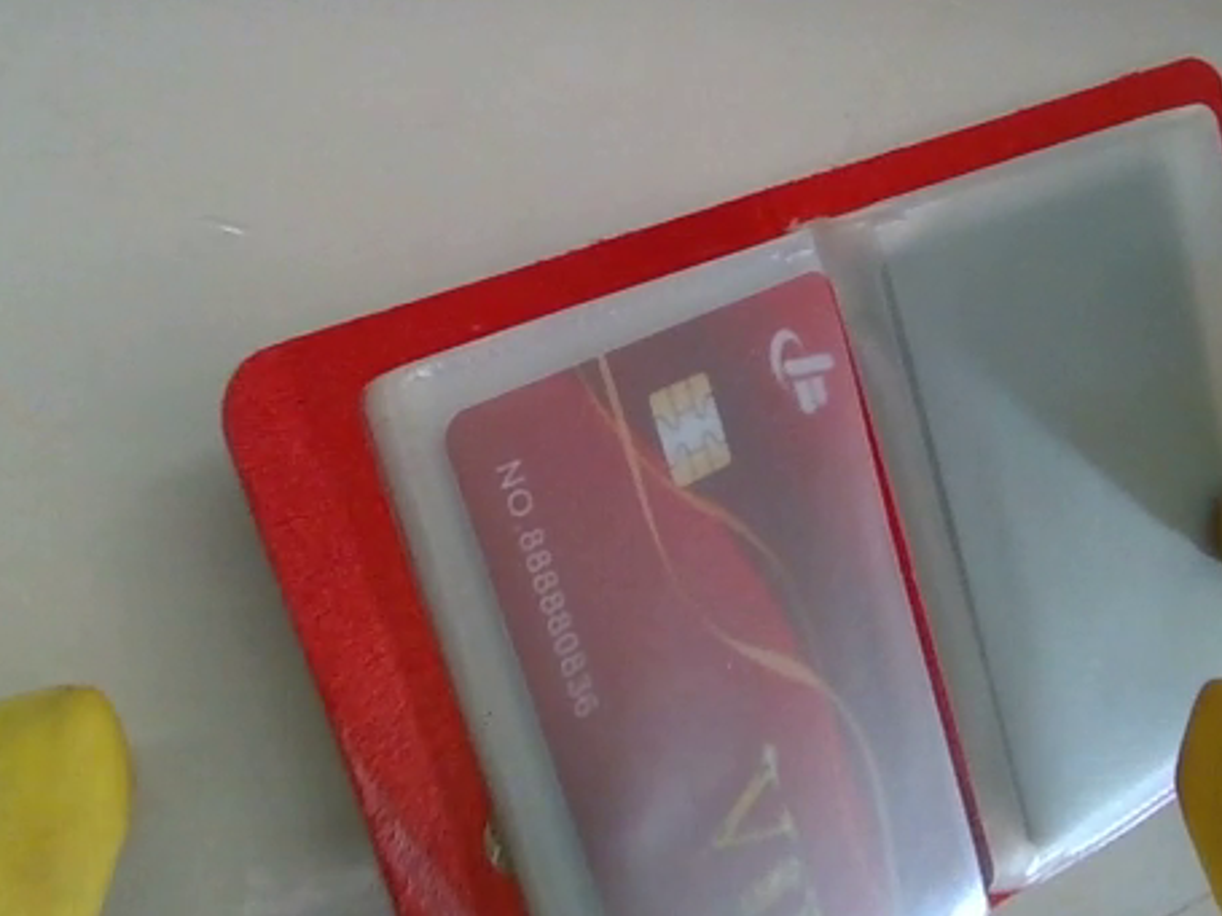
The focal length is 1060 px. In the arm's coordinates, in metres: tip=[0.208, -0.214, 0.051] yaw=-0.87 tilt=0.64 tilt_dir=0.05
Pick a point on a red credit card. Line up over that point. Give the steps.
Red credit card: at (675, 506)
Where the gripper would land: (581, 689)
Offset right in the picture ~ 0.011 m
Offset up in the picture ~ 0.018 m
Picture right, in the arm's axes = (cos(yaw), sin(yaw)) = (cos(-0.87), sin(-0.87)) = (0.645, -0.764)
Picture up, in the arm's axes = (-sin(yaw), cos(yaw)) = (0.764, 0.645)
Move = offset right * picture right + offset up * picture up = 0.011 * (0.645, -0.764) + 0.018 * (0.764, 0.645) = (0.021, 0.003) m
Goal = tip + move = (0.208, -0.214) + (0.021, 0.003) = (0.229, -0.211) m
Distance to move = sqrt(0.021**2 + 0.003**2) = 0.021 m
Lined up to begin with (within 0.02 m)? 0.021 >= 0.02, so no
